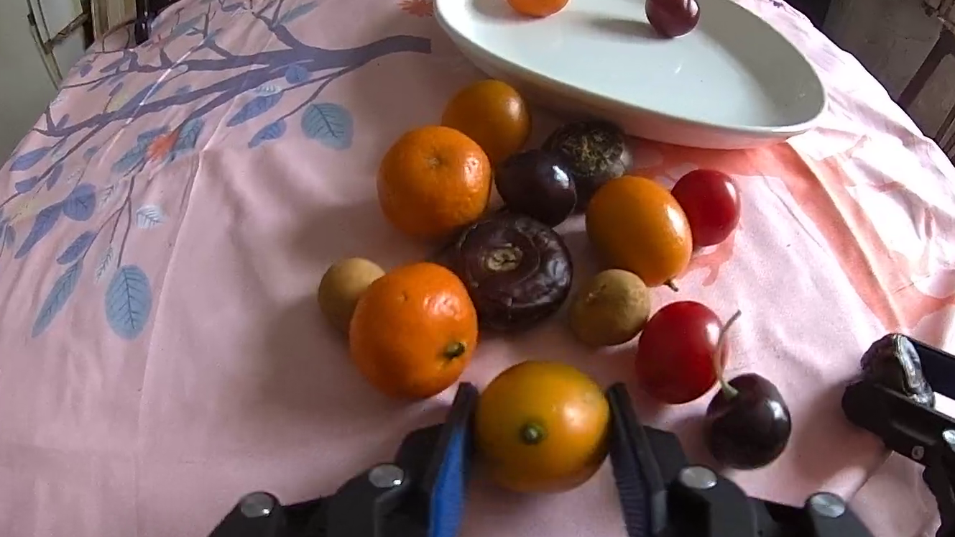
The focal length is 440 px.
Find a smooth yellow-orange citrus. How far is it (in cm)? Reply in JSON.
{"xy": [541, 425], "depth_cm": 9.6}
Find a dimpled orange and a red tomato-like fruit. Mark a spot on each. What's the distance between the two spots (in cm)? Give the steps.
Dimpled orange: at (414, 328), depth ≈ 10.7 cm
Red tomato-like fruit: at (679, 351), depth ≈ 12.2 cm
Difference in the image plane ≈ 7.2 cm
Depth difference = 12.2 - 10.7 = 1.5 cm
Distance = √(difference in the image plane² + depth difference²) = √(7.2² + 1.5²) = 7.4 cm
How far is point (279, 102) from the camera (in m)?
0.199
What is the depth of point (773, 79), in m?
0.257
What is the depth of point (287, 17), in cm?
26.3
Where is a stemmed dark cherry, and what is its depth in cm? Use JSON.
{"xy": [747, 419], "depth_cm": 11.2}
